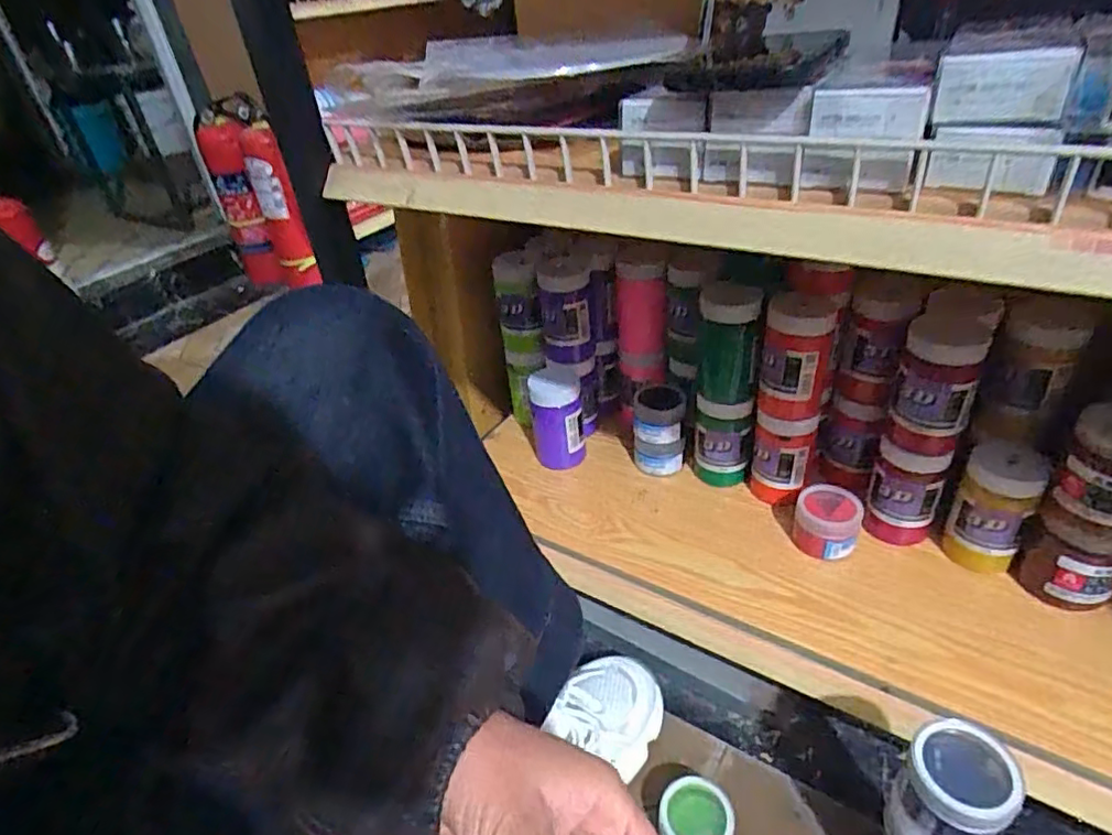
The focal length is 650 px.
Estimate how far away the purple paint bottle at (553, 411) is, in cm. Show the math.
Edge pixels: (551, 365), (561, 470)
True span ≈ 13.2 cm
Apparent span = √((561 - 551)² + (470 - 365)²) = 105 px
Distance from the camera = focal length · true span / apparent span = 650 · 13.2 / 105 = 81.7 cm
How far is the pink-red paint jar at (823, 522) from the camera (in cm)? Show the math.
Edge pixels: (826, 483), (826, 561)
True span ≈ 7.9 cm
Apparent span = 561 - 483 = 78 px
Distance from the camera = focal length · true span / apparent span = 650 · 7.9 / 78 = 65.8 cm
